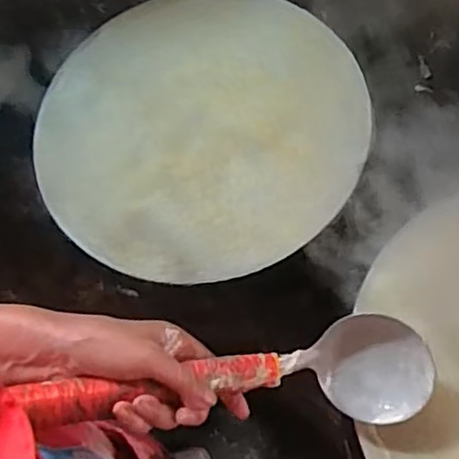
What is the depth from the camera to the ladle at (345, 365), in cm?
45.9
